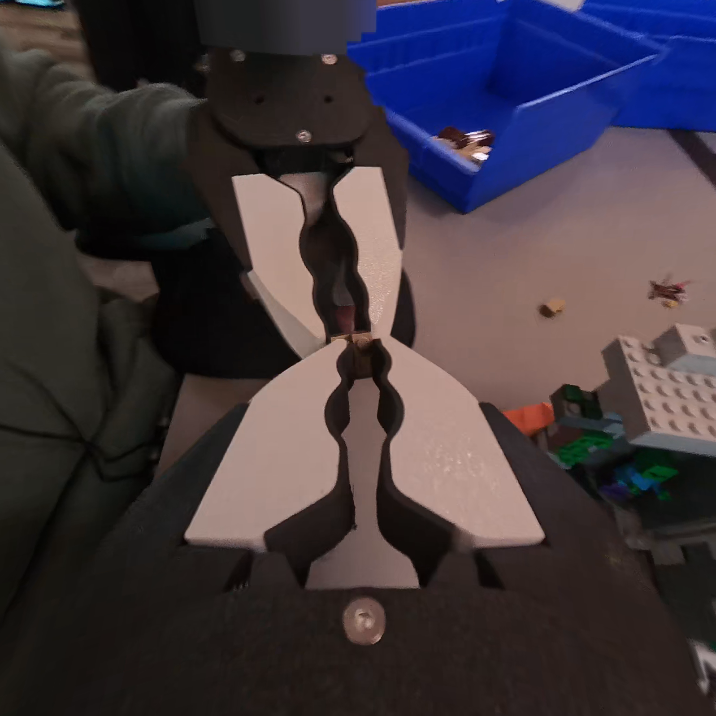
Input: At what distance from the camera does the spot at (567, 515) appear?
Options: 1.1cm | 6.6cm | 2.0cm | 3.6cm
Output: 6.6cm
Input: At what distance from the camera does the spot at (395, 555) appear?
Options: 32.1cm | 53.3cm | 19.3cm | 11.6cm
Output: 19.3cm
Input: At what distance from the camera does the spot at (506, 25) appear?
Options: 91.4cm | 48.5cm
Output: 48.5cm
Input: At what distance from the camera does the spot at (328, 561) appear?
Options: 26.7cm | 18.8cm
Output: 18.8cm
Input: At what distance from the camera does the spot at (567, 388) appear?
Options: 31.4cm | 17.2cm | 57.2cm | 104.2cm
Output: 17.2cm
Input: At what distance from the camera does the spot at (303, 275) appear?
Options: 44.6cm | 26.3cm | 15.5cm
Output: 15.5cm
